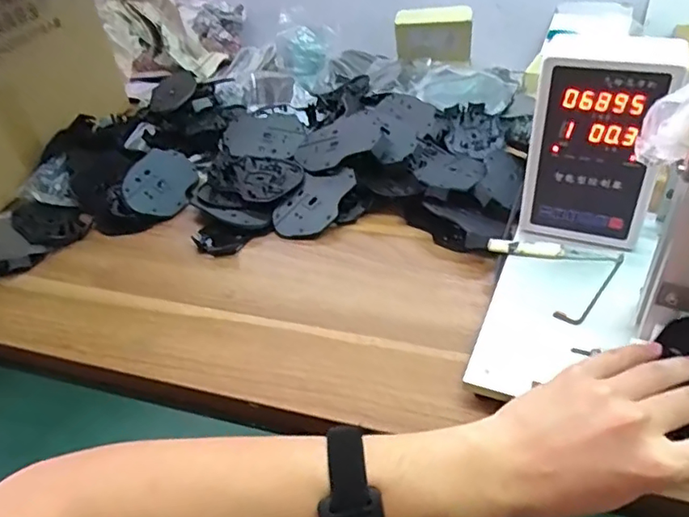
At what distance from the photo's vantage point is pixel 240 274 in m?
0.60

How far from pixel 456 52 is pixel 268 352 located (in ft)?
2.04

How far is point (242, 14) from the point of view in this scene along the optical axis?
3.698 ft

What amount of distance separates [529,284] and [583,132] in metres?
0.14

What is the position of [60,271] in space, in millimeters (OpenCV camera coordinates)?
(-311, 15, 612)

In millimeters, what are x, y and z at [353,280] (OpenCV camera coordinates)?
(10, 23, 577)

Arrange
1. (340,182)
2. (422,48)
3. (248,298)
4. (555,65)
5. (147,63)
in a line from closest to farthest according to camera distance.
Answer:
(555,65), (248,298), (340,182), (422,48), (147,63)

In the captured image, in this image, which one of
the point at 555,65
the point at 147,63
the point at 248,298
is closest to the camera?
the point at 555,65

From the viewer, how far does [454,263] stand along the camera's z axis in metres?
0.58

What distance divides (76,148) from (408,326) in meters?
0.55

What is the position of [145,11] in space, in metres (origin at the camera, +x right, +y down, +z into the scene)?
(-0.364, -0.453, 1.026)

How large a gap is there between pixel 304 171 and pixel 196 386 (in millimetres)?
298

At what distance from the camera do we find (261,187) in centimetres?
67.0

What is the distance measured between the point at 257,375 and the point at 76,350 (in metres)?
0.18

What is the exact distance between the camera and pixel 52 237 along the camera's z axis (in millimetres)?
641

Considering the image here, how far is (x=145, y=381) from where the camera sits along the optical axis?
1.605ft

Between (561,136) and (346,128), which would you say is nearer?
(561,136)

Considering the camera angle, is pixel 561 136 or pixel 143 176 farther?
pixel 143 176

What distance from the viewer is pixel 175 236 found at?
639mm

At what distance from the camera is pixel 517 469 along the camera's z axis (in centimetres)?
30.9

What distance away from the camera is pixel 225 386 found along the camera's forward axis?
48.7 cm

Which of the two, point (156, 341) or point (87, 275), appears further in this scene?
point (87, 275)

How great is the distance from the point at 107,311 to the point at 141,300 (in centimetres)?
3.3
